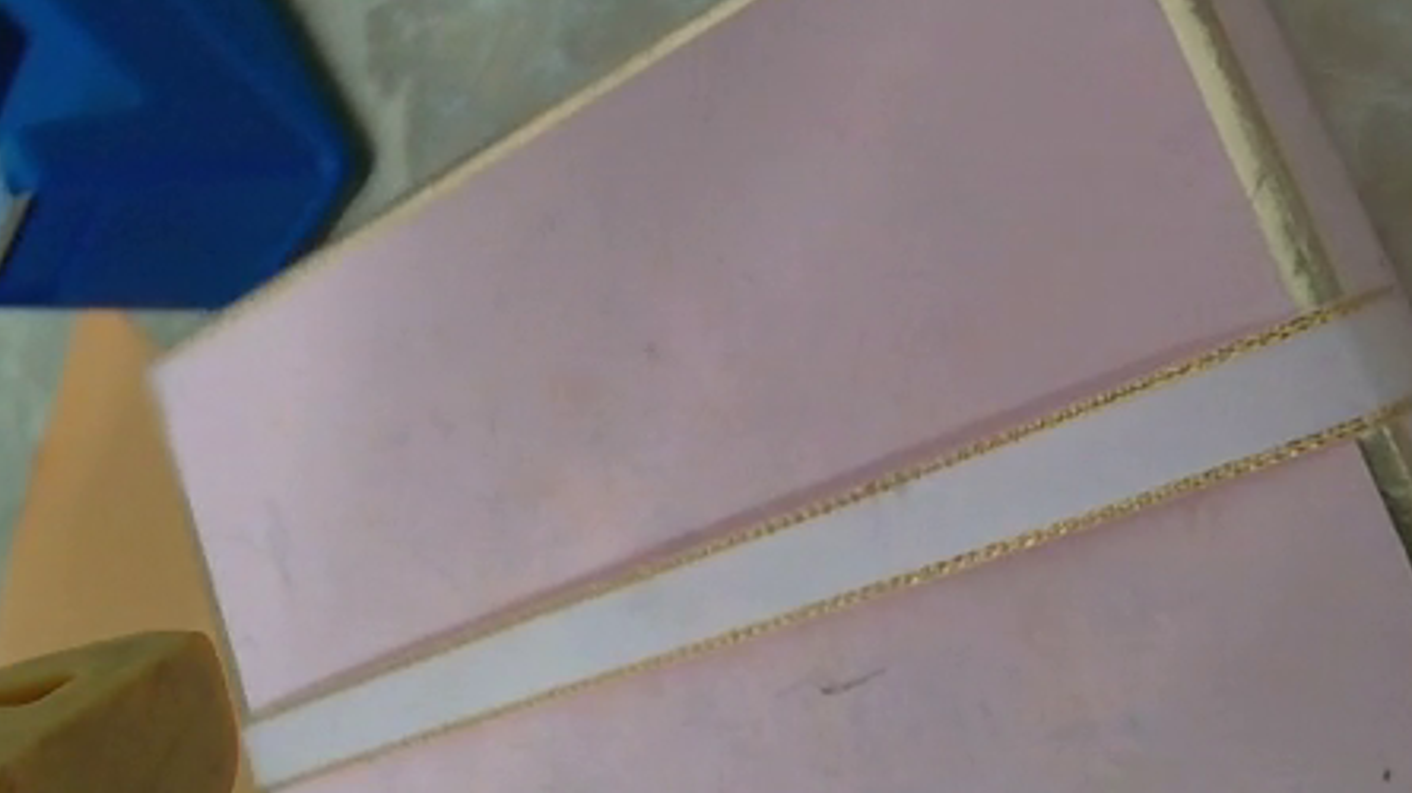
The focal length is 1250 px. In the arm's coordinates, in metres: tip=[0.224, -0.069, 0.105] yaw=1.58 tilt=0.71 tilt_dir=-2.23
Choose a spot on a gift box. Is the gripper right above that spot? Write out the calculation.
Gift box: at (867, 528)
Spot straight below the gripper: (1011, 598)
Gap right in the image ≈ -0.014 m
Gap up in the image ≈ 0.005 m
Image right, in the arm's axes = (cos(yaw), sin(yaw)) = (cos(1.58), sin(1.58)) = (-0.009, 1.000)
Image up, in the arm's axes = (-sin(yaw), cos(yaw)) = (-1.000, -0.009)
Move = gap right × image right + gap up × image up = -0.014 × (-0.009, 1.000) + 0.005 × (-1.000, -0.009) = (-0.005, -0.014) m
New position = tip + move = (0.224, -0.069) + (-0.005, -0.014) = (0.219, -0.083) m
Distance to move = √((-0.005)² + (-0.014)²) = 0.015 m
Lined up (within 0.02 m)? 0.015 < 0.02, so yes
